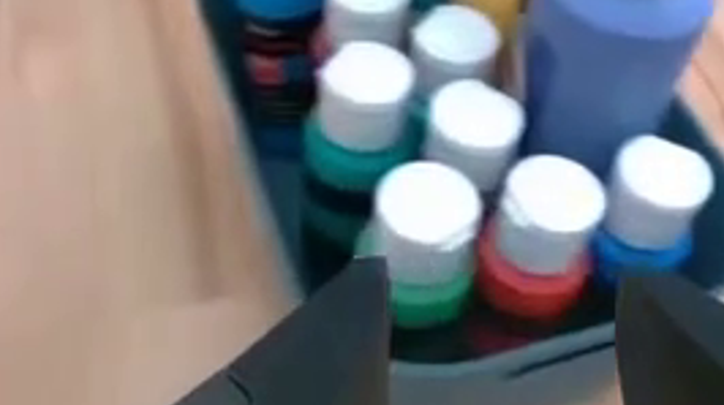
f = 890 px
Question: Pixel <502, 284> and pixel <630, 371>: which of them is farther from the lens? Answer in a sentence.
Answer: Pixel <502, 284> is further.

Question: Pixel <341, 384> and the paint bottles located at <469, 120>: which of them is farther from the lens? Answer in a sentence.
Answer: The paint bottles located at <469, 120> are further.

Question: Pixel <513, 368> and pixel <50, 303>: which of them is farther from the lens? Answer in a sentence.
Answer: Pixel <50, 303> is further.

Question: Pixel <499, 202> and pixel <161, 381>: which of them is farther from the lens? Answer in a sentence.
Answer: Pixel <161, 381> is further.

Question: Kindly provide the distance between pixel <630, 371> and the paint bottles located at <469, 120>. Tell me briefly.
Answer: Straight line: 15.8 cm.

